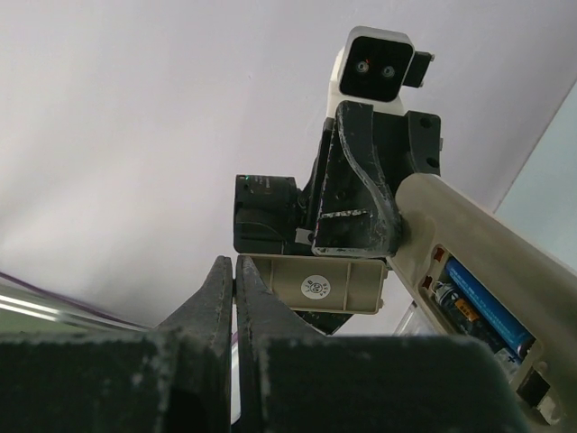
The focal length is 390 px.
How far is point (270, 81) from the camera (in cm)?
61.4
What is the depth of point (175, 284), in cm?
76.4
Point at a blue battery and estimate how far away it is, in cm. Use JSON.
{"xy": [514, 334], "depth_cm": 10.9}
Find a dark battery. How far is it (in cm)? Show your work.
Location: (466, 319)
Edge pixels: (435, 284), (515, 373)
Apparent size = sqrt((515 - 435)^2 + (373 - 284)^2) = 120 px
Actual size: about 4.1 cm
Depth = focal length * actual size / apparent size = 390 * 4.1 / 120 = 13.3 cm
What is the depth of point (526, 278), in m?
0.110
